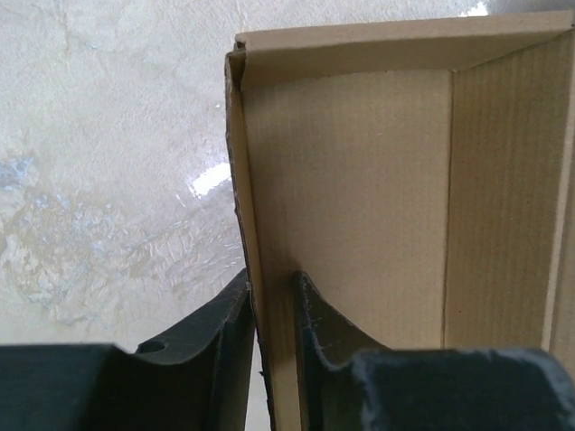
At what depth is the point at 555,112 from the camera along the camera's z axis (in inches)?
4.21

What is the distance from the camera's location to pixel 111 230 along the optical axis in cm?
19.5

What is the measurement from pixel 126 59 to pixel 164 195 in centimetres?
6.7

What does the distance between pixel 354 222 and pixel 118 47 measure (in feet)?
0.452

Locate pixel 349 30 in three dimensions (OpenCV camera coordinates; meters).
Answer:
(0.017, -0.051, 0.097)

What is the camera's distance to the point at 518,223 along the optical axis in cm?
12.5

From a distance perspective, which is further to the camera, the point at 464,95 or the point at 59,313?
the point at 59,313

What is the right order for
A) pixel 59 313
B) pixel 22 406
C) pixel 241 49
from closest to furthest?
pixel 22 406, pixel 241 49, pixel 59 313

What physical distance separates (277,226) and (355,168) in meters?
0.044

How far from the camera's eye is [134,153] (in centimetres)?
17.9

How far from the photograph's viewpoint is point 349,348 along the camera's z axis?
3.3cm

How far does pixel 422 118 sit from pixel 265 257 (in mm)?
92

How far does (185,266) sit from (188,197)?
0.127ft

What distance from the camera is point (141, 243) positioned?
0.634 feet

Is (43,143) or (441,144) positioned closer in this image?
(441,144)

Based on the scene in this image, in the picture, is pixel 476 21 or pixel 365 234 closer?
pixel 476 21

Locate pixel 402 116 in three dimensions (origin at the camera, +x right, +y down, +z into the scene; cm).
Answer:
(4.9, -4.2, 14.8)

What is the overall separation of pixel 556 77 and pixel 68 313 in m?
0.266

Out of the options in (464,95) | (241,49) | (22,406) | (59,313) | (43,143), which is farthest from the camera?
(59,313)

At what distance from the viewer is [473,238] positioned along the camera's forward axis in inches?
5.80

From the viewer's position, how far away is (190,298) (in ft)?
0.646

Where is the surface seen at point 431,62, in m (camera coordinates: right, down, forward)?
(0.055, -0.058, 0.132)

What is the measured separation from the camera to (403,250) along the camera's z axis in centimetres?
16.4
